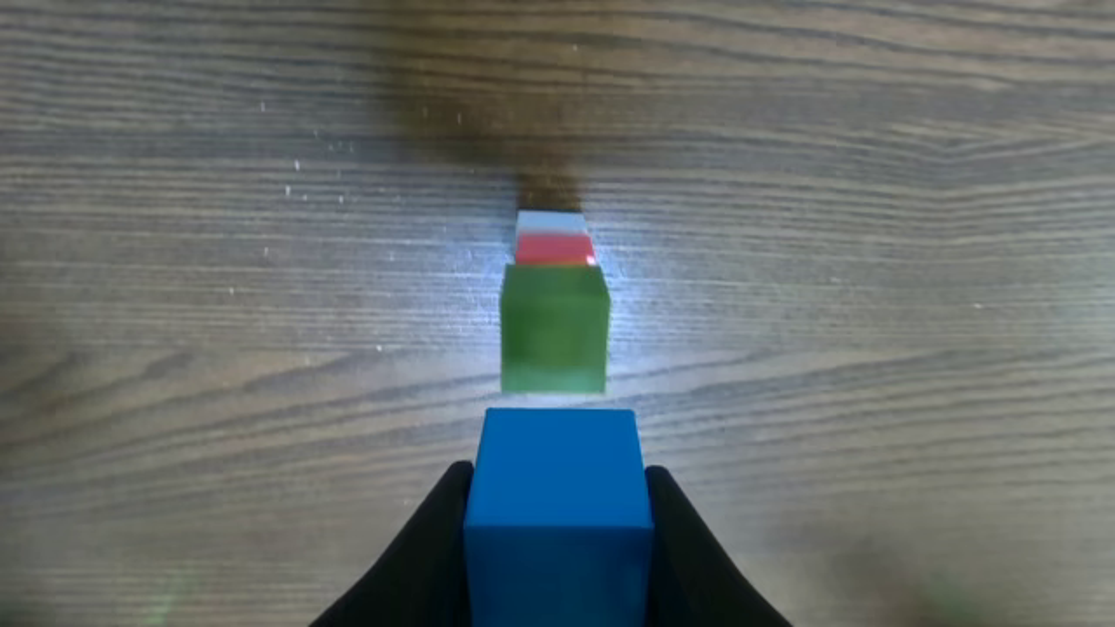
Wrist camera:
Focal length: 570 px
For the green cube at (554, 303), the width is 2.5 centimetres.
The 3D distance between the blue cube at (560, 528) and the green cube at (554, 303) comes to 6.8 centimetres.
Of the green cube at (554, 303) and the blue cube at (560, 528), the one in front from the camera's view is the blue cube.
